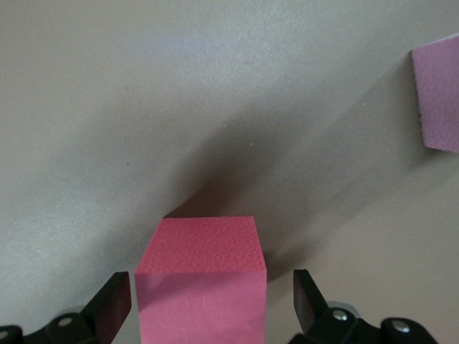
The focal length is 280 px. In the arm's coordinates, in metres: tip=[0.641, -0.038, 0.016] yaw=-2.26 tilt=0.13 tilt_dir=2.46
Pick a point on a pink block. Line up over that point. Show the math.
Pink block: at (201, 270)
Going straight down, the gripper lands at: (213, 274)
Gap right in the picture: about -0.002 m
Gap up in the picture: about 0.029 m
Picture right, in the arm's axes = (cos(yaw), sin(yaw)) = (cos(-2.26), sin(-2.26)) = (-0.636, -0.772)
Picture up, in the arm's axes = (-sin(yaw), cos(yaw)) = (0.772, -0.636)
Move = gap right * picture right + gap up * picture up = -0.002 * (-0.636, -0.772) + 0.029 * (0.772, -0.636) = (0.024, -0.017) m
Target = tip + move = (0.641, -0.038) + (0.024, -0.017) = (0.665, -0.055) m
Length of the move = sqrt(0.024^2 + (-0.017)^2) = 0.029 m
Lined up before moving (within 0.02 m)? 0.029 >= 0.02, so no
